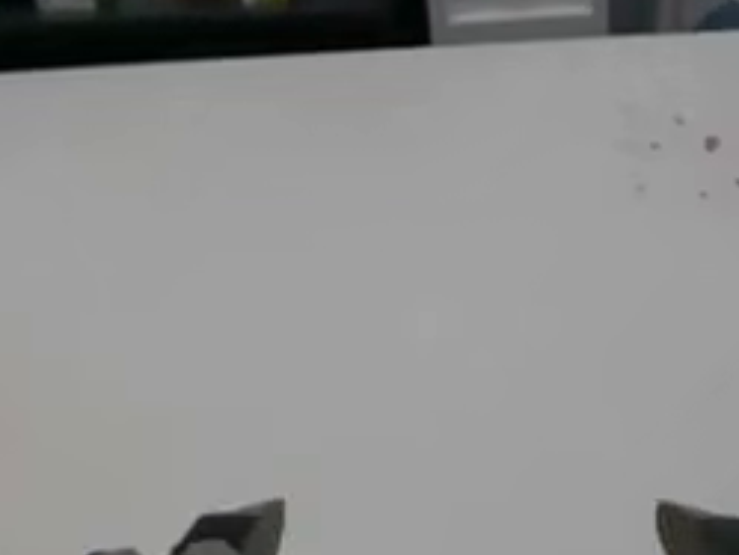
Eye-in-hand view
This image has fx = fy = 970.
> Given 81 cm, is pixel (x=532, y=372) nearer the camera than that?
yes
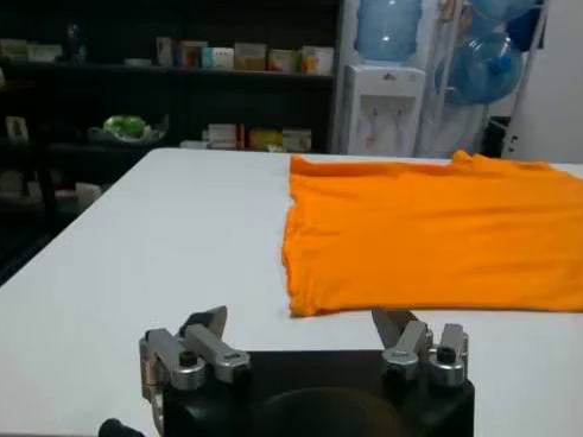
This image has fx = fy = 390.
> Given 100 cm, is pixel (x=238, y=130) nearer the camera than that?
no
